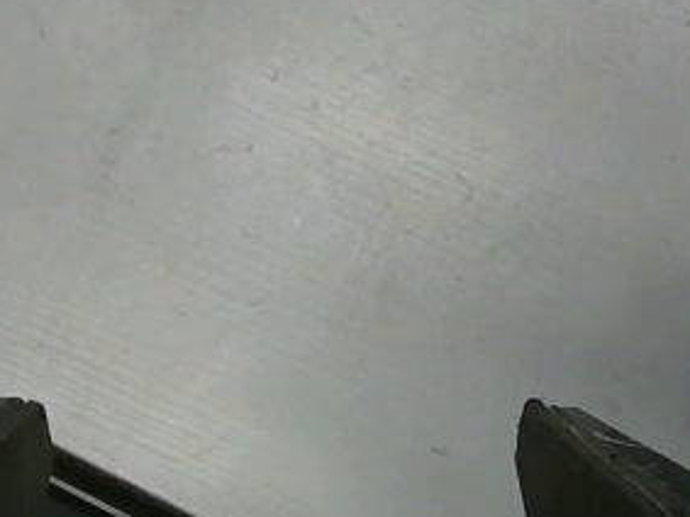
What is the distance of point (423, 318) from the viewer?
323 millimetres

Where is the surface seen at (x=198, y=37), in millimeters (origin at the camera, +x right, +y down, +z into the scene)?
(-51, -77, 334)

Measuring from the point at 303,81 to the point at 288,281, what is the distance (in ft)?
0.23

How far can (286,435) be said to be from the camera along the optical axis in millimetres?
323

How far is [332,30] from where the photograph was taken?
1.086 ft

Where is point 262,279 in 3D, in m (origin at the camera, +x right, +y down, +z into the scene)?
(-0.029, 0.007, 0.327)

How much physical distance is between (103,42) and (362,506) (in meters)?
0.18

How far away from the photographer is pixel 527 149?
1.065 ft

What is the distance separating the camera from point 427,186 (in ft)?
1.07

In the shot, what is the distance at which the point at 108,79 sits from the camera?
13.17 inches

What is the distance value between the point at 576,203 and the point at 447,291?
0.05 m

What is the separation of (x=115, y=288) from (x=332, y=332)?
7.7cm

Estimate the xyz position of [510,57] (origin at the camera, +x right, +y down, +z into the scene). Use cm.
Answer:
(5.5, -6.8, 32.7)

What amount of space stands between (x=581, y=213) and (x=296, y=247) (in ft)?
0.31

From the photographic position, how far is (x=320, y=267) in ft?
1.07

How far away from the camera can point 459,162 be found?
32.6 centimetres

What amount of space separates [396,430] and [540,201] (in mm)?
90

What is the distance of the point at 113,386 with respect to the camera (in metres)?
0.33
